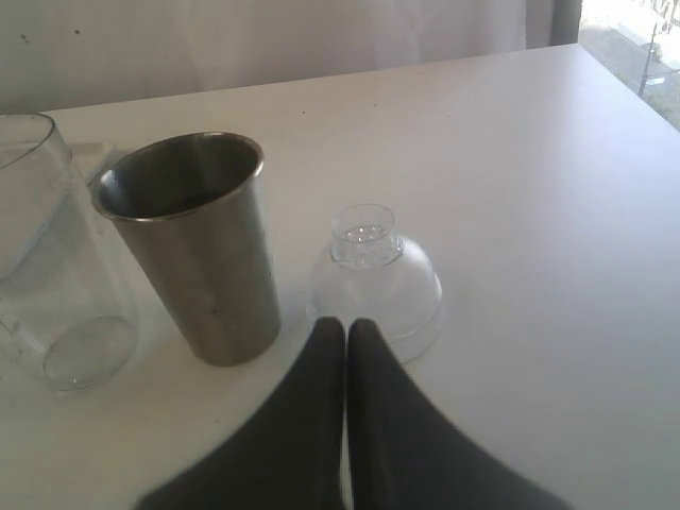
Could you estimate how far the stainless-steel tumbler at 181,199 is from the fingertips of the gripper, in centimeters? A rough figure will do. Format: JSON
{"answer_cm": 23}
